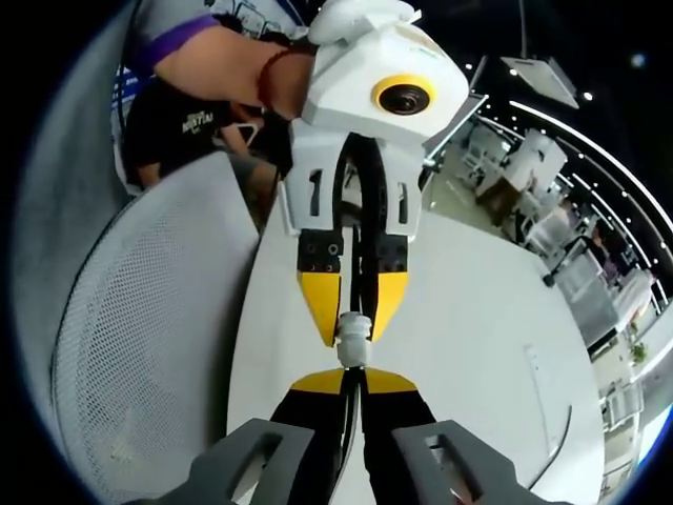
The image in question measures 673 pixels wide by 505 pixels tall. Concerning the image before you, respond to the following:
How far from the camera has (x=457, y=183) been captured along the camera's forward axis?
385.8cm

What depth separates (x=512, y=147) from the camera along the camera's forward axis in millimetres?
3370

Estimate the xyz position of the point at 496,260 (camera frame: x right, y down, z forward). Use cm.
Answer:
(47.5, -0.6, 59.1)

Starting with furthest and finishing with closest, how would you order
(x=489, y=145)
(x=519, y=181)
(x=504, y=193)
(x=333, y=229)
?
(x=489, y=145), (x=504, y=193), (x=519, y=181), (x=333, y=229)

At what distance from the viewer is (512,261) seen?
0.633 metres

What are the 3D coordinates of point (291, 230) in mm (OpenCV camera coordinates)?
(-29, -17, 116)

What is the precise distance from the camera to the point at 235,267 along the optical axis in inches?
11.80

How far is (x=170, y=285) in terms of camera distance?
0.581 ft

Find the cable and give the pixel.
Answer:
(351, 420)

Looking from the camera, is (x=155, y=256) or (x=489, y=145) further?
(x=489, y=145)

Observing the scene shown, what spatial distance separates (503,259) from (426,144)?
0.445 meters

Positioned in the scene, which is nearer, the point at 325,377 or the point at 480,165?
the point at 325,377

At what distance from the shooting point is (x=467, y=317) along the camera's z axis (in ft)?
1.254

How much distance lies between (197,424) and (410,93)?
12.60 inches

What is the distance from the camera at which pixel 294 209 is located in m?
0.113

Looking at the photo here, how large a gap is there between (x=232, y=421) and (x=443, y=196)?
11.321 feet

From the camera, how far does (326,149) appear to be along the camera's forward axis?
11.4cm

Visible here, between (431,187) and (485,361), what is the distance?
10.594 ft

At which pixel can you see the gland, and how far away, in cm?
(354,341), 11.8 cm
